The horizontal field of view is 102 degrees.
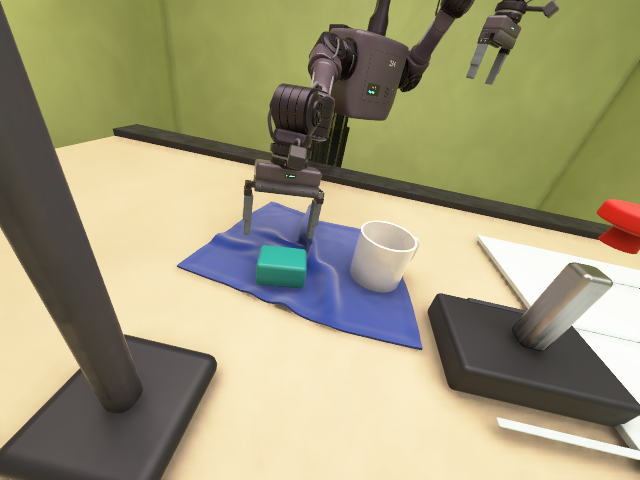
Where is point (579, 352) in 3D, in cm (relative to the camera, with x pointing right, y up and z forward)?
(36.5, -15.8, 36.5)

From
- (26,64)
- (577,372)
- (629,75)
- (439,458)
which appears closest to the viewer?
(439,458)

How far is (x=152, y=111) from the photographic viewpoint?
2.255 metres

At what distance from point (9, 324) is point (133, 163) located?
1.925 feet

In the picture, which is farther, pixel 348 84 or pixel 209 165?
pixel 348 84

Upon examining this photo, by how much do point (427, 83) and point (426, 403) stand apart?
2.481 m

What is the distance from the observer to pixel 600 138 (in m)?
2.061

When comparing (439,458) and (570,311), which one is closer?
(439,458)

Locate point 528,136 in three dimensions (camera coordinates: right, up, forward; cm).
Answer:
(180.2, 89.5, 224.1)

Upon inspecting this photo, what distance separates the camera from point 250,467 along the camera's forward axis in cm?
24.0

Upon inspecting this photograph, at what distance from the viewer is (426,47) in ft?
3.230

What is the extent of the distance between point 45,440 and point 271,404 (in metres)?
0.187

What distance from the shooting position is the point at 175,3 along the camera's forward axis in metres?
2.104

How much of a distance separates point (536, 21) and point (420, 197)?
210.5 cm

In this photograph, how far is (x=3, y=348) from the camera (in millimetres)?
289

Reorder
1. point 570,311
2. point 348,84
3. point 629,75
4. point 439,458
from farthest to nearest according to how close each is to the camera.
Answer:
point 629,75 > point 348,84 > point 570,311 > point 439,458

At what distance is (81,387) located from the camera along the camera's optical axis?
246 mm

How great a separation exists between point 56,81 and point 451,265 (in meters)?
2.258

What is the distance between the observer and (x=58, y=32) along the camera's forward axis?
1456 mm

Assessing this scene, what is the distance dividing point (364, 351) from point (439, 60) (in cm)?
248.0

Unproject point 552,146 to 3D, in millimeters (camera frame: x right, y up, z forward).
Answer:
(2022, 813, 2255)

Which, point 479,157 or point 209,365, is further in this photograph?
point 479,157

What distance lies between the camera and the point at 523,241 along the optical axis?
77.5cm
